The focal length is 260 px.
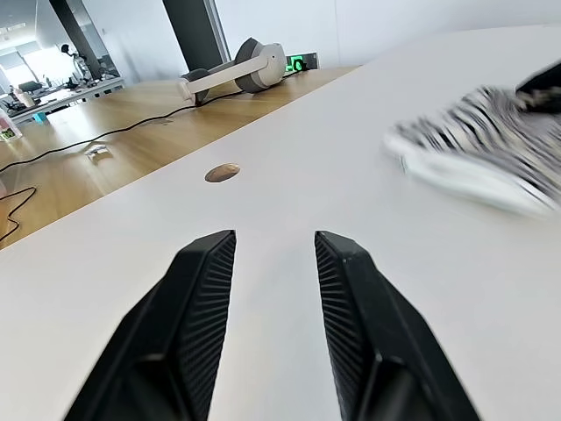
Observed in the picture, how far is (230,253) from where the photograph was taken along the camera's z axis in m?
0.089

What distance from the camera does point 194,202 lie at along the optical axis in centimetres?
30.9

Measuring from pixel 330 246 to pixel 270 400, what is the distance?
102 mm

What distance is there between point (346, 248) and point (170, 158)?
442 mm

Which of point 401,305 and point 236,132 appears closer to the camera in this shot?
point 401,305

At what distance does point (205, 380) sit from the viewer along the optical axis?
2.59 inches

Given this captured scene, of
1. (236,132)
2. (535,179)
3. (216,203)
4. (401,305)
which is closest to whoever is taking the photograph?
(401,305)

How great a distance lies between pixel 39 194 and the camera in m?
0.447

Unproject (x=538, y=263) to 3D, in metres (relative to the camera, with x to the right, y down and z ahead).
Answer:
(0.153, 0.023, 0.159)

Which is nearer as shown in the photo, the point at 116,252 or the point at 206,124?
the point at 116,252

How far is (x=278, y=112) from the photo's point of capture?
501mm

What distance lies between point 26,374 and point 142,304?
0.668ft

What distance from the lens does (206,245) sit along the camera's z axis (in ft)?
0.261

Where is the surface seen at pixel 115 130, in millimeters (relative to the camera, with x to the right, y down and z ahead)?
(-430, -242, 679)

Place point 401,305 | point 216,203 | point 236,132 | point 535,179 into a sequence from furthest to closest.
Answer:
point 236,132
point 216,203
point 535,179
point 401,305

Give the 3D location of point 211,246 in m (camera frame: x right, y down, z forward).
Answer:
(-0.021, 0.006, 0.078)

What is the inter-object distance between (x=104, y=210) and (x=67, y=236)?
0.049 m

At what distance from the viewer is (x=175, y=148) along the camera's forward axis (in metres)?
0.483

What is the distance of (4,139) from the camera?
0.968 m

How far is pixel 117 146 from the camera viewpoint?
565mm

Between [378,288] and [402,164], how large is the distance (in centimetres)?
23.5

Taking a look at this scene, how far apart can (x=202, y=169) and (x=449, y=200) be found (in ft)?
0.981

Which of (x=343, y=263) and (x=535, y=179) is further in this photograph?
(x=535, y=179)
